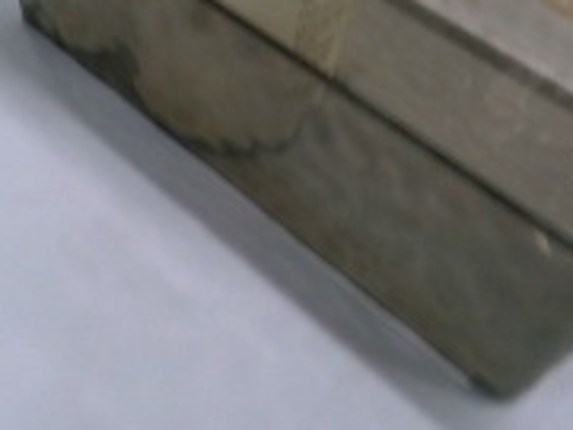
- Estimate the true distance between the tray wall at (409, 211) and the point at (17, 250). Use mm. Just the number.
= 134
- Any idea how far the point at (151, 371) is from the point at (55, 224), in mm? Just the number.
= 67
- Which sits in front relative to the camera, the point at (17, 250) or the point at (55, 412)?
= point at (55, 412)
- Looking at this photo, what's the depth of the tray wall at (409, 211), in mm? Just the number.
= 202
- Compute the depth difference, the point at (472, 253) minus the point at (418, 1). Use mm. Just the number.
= -152
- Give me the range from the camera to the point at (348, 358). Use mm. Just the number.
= 230
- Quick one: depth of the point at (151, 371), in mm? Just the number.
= 217
